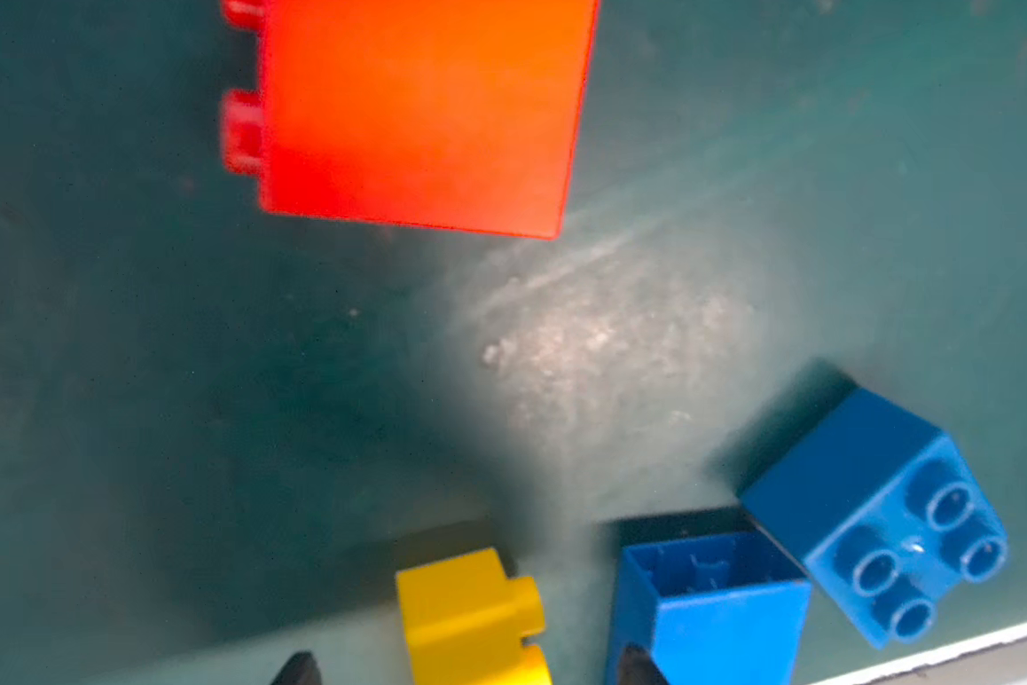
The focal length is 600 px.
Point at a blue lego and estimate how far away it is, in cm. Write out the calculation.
Pixel: (870, 502)
Edges: (816, 581), (957, 451)
Size in the image = √((957 − 816)² + (581 − 451)²) = 192 px
Real size ≈ 3.3 cm
Distance from the camera = focal length × real size ÷ size in the image = 600 × 3.3 ÷ 192 = 10.3 cm
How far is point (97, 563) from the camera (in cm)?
10.0
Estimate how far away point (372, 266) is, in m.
0.092
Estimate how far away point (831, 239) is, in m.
0.107
